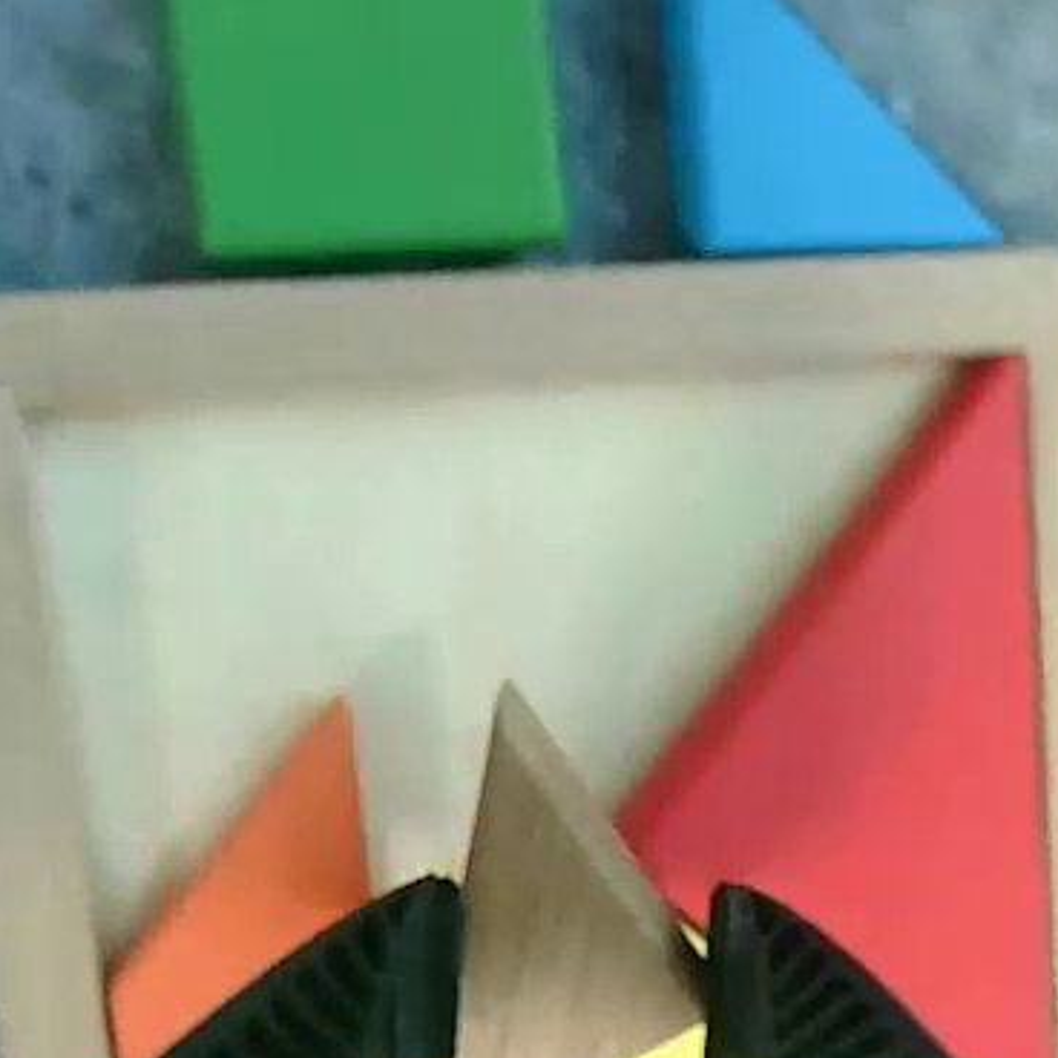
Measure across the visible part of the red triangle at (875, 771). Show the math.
True size ≈ 4.5 cm
Opposite edges: (643, 782), (1042, 764)
Apparent size = sqrt((1042 - 643)^2 + (782 - 764)^2) = 399 px
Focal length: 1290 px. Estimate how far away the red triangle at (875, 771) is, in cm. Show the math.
Distance = focal length * true size / apparent size = 1290 * 4.5 / 399 = 14.5 cm
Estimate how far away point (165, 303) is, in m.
0.117
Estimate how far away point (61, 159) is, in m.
0.121
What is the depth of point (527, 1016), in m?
0.114
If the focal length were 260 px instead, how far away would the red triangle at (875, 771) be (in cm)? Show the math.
Distance = focal length * true size / apparent size = 260 * 4.5 / 399 = 2.9 cm
